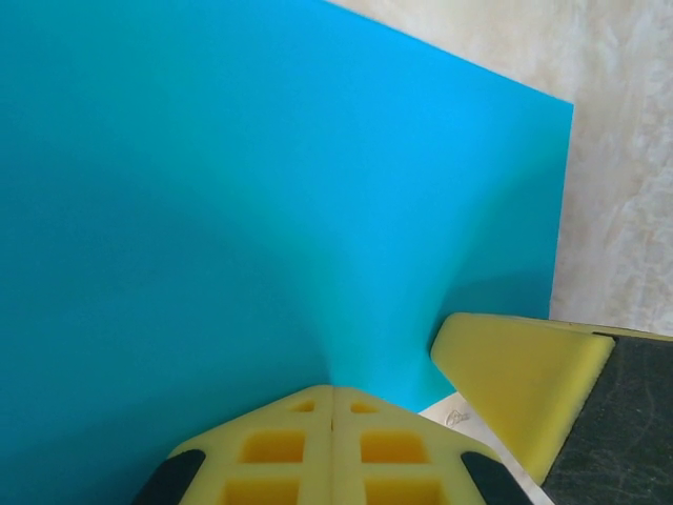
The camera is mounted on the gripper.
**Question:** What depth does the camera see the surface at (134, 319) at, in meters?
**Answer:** It's about 0.06 m away.

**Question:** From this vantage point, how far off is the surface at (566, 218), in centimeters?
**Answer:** That's 16 cm.

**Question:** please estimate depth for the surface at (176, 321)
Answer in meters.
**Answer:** Approximately 0.07 m.

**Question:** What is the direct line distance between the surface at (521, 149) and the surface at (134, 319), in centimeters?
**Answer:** 12 cm or so.

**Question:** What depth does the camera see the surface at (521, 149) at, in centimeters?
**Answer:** Around 13 cm.

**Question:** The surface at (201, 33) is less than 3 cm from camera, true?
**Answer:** No.

